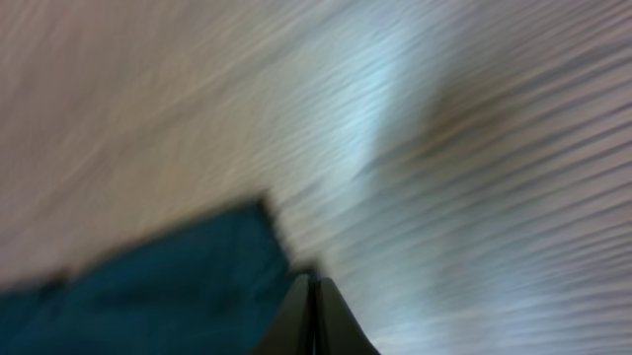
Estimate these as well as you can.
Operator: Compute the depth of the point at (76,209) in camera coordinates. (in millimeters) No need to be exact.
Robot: Around 290 millimetres
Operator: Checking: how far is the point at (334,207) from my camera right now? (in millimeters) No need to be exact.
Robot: Around 215 millimetres
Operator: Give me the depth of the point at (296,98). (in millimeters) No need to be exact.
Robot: Around 202 millimetres
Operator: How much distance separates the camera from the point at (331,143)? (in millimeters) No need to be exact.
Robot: Around 204 millimetres
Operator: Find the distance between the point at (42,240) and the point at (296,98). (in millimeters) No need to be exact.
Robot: Around 304 millimetres
